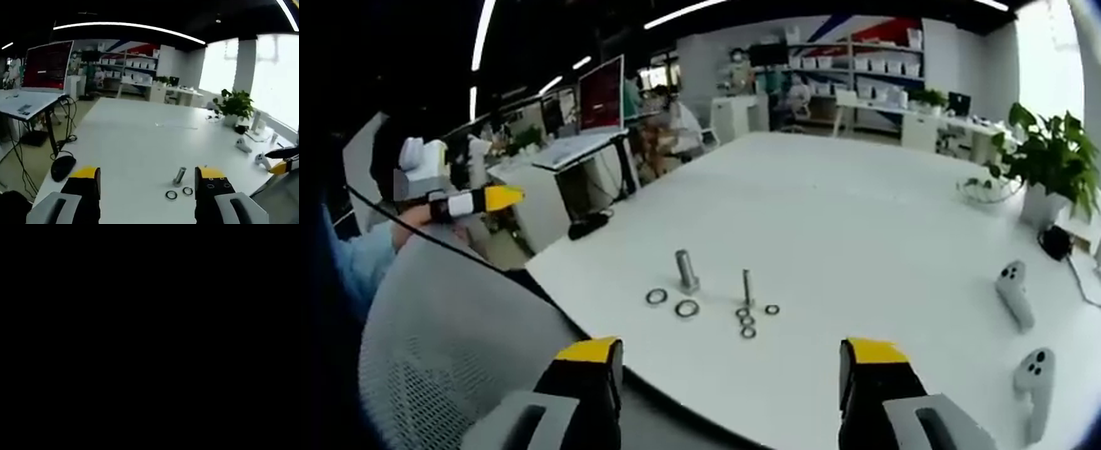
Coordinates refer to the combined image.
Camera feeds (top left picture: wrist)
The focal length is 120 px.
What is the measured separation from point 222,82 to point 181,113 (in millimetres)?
3020

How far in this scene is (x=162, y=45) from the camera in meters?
5.451

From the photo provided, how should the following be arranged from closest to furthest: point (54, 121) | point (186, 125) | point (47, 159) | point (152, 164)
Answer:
point (152, 164) → point (186, 125) → point (47, 159) → point (54, 121)

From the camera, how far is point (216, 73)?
3518 millimetres

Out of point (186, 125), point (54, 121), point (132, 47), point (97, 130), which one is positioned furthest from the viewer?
point (132, 47)

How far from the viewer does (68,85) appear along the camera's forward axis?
9.862 feet

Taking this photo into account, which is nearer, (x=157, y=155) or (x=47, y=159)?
(x=157, y=155)

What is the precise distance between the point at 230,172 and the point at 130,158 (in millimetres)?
431

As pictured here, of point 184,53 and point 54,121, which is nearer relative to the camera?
point 54,121

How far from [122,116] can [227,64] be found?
3622mm

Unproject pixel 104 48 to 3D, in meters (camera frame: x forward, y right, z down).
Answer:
(5.275, -2.252, -3.261)

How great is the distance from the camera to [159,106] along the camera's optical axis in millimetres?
1213

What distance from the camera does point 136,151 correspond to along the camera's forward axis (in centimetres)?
48.1

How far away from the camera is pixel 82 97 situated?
389.1cm

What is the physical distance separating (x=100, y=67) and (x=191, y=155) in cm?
605.7

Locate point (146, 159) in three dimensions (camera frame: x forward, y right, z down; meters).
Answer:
(0.442, -0.012, 0.180)

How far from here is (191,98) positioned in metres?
3.607

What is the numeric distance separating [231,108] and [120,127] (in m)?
0.938

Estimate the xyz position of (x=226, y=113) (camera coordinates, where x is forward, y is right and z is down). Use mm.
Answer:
(929, 681, 7)

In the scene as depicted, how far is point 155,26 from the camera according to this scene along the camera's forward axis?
4171mm

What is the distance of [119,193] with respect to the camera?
0.274 m

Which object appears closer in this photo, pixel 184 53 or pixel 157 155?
pixel 157 155

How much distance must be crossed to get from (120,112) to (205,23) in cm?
409.0
